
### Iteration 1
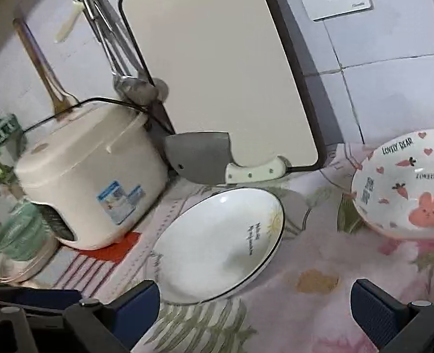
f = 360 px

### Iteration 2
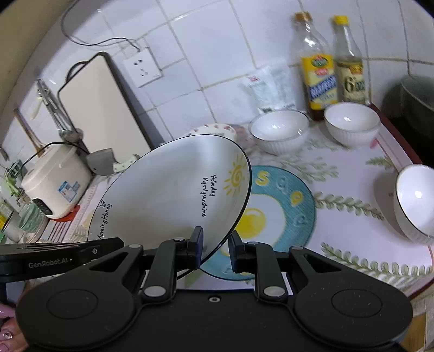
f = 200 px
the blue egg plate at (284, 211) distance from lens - 29.4 cm
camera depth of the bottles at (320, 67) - 33.3 cm
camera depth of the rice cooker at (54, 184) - 52.8 cm
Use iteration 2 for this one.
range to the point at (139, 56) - 42.2 cm
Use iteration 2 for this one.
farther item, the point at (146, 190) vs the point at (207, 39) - the point at (207, 39)
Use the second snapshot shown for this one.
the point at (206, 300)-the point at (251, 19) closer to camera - the point at (206, 300)
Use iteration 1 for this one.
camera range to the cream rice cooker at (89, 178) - 57.8 cm
